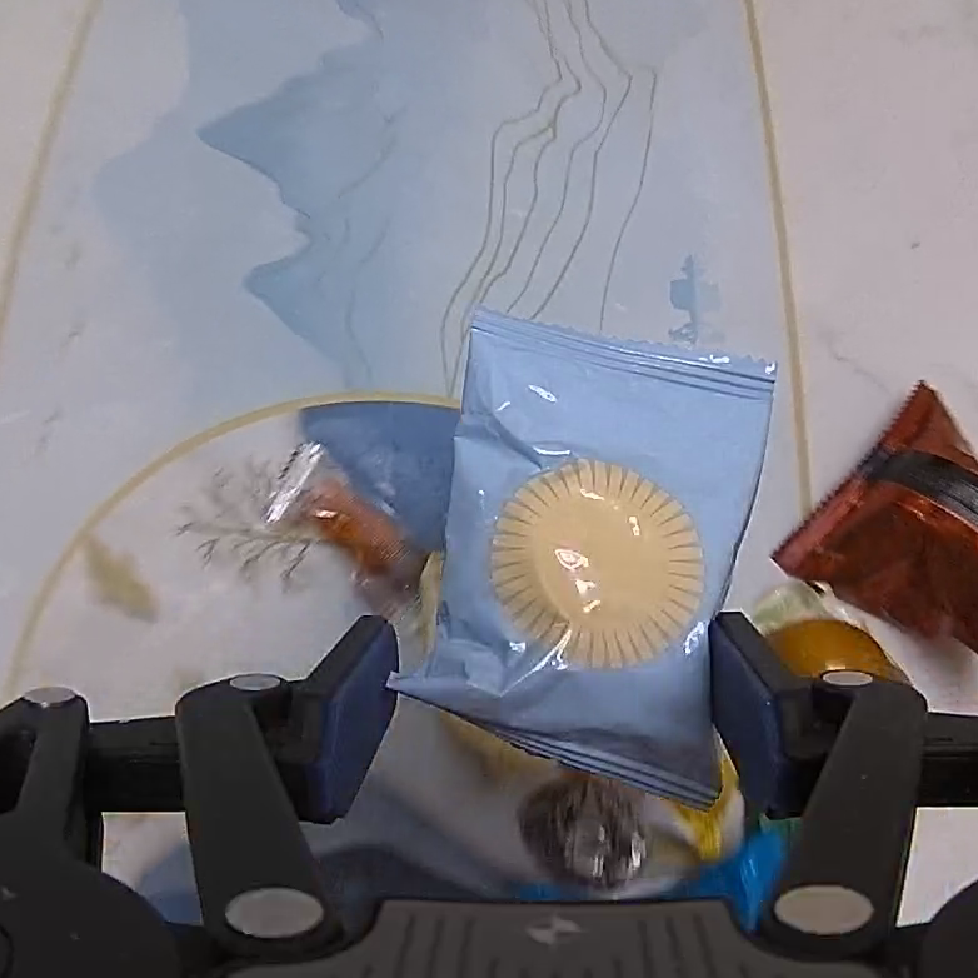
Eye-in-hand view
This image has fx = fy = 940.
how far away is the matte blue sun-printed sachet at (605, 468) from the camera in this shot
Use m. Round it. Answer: 0.16 m
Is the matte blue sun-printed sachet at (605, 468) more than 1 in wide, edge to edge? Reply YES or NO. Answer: YES
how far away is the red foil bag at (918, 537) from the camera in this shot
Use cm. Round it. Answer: 29 cm
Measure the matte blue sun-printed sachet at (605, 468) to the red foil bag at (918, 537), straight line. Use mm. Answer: 174 mm
